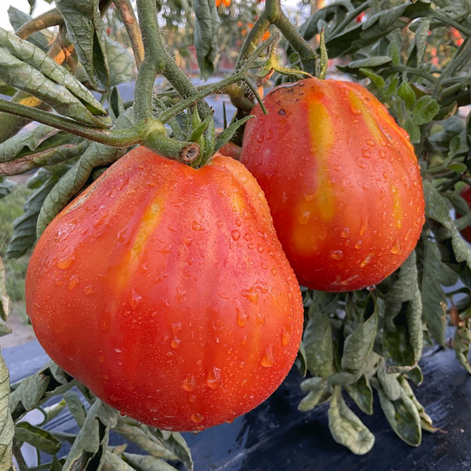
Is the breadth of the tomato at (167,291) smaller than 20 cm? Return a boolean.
True
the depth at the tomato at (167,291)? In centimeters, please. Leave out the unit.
23.5
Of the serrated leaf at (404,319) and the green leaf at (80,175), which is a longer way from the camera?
serrated leaf
